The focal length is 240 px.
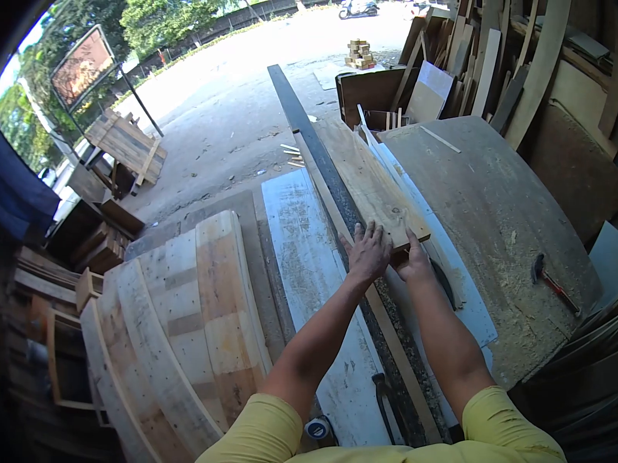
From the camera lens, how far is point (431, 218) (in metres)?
0.656

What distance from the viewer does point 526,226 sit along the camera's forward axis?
0.558m

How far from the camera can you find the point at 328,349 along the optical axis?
36.1 cm

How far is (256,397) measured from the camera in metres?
0.257

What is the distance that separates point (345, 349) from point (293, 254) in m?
0.303

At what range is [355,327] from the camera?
555mm

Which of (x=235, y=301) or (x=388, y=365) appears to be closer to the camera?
(x=388, y=365)

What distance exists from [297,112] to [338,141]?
0.325 metres

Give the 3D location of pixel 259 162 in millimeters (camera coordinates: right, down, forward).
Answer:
(-464, -640, 2153)

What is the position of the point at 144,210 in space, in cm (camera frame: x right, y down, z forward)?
(-188.8, -24.8, 226.8)

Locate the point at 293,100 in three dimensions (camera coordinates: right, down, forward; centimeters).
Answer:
(-9.5, -70.4, 115.5)

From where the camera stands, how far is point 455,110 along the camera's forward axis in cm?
138.5

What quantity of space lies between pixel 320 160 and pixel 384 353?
0.658m

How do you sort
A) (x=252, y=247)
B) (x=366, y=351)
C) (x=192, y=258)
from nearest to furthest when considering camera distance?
1. (x=366, y=351)
2. (x=192, y=258)
3. (x=252, y=247)

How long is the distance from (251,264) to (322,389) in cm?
40.2

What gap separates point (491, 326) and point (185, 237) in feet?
3.047

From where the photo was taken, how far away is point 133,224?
2141 mm

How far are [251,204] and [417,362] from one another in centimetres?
70.6

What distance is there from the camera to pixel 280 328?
590 millimetres

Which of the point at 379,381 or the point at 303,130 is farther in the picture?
the point at 303,130

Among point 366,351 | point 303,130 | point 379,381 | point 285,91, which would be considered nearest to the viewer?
point 379,381

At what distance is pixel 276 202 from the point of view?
80.6cm

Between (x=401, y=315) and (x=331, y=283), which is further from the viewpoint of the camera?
(x=331, y=283)
